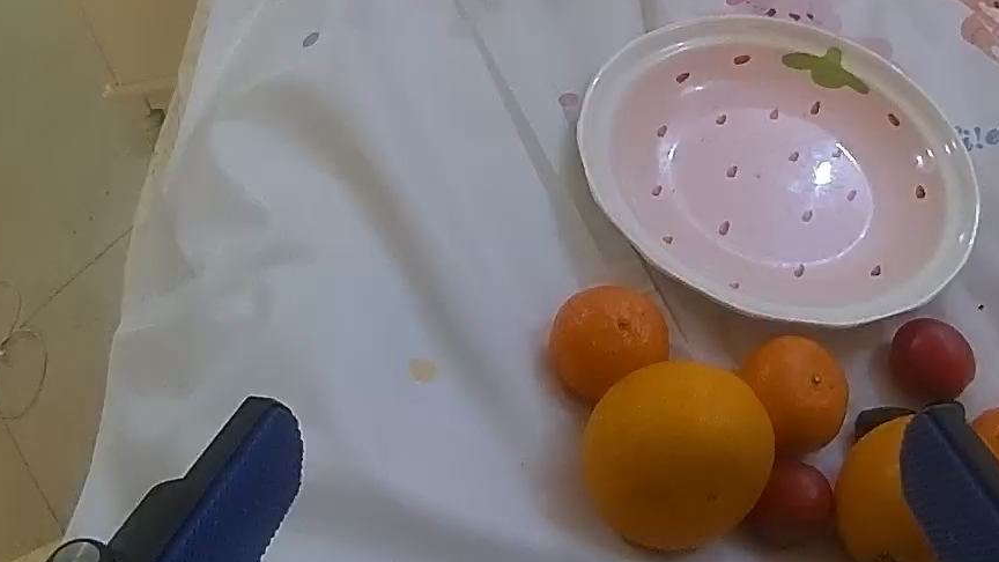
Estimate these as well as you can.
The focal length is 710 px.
**Is the measured width of the large orange at column 681, row 441 above 10 cm? (yes/no)**
No.

**To reach where the pink strawberty-patterned ceramic plate at column 770, row 164 sits, must the large orange at column 681, row 441 move closer to the camera or farther from the camera?**
Farther.

**To place the pink strawberty-patterned ceramic plate at column 770, row 164 at the horizontal centre of the image, should we move it left or right?**
Left.

**Does the large orange at column 681, row 441 need moving right or left to be centred horizontally in the frame?**
Left.

